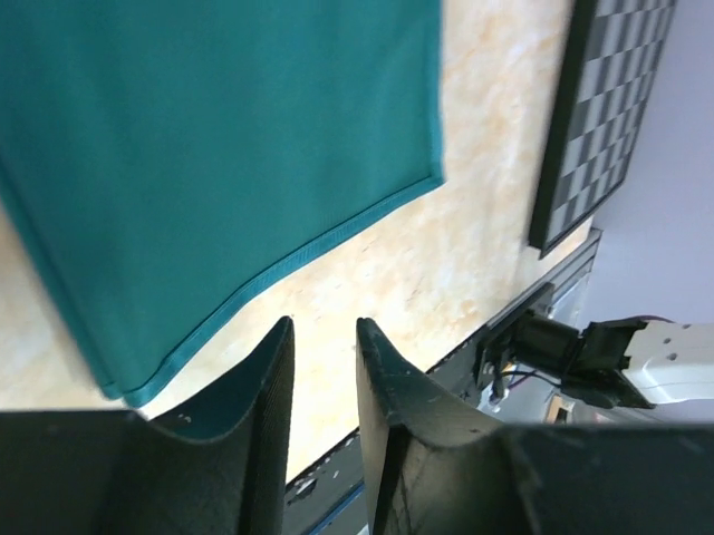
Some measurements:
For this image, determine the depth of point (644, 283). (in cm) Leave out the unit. 78.7
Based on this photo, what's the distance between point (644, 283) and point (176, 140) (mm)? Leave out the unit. 806
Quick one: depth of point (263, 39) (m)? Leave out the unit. 0.193
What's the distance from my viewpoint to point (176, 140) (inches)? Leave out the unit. 6.9
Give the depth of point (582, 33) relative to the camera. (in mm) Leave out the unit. 424
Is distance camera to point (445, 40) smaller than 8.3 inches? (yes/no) no
